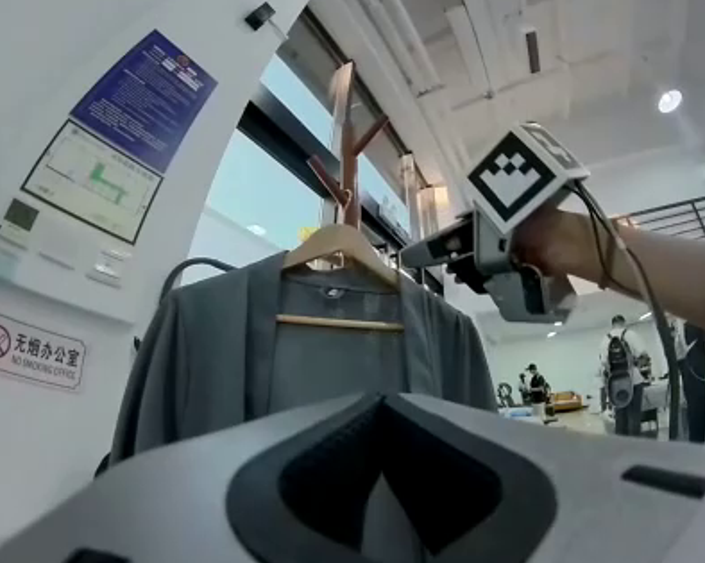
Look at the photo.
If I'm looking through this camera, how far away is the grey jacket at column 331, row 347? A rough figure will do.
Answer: It's 0.3 m away.
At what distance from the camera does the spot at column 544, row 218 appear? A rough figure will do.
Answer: It's about 0.2 m away.
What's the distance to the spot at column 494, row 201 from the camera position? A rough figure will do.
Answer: About 0.2 m.
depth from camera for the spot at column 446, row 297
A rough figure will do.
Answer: The camera is 4.0 m from the spot at column 446, row 297.
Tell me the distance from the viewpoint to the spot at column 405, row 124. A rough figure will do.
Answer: Maybe 3.5 m.
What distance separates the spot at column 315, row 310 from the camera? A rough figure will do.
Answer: Close to 0.4 m.
